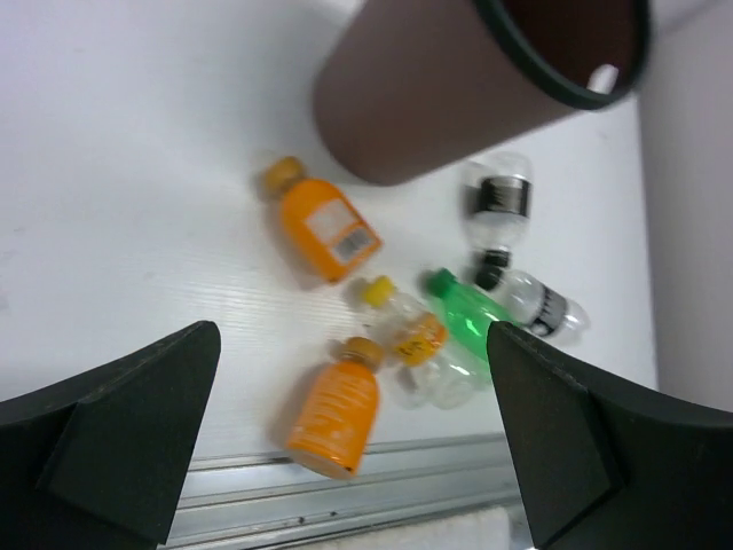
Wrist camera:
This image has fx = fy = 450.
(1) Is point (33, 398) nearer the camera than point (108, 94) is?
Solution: yep
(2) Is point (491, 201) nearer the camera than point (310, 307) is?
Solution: nope
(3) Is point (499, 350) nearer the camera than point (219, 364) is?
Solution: yep
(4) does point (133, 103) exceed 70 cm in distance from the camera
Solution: nope
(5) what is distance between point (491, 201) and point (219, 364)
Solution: Roughly 33.8 cm.
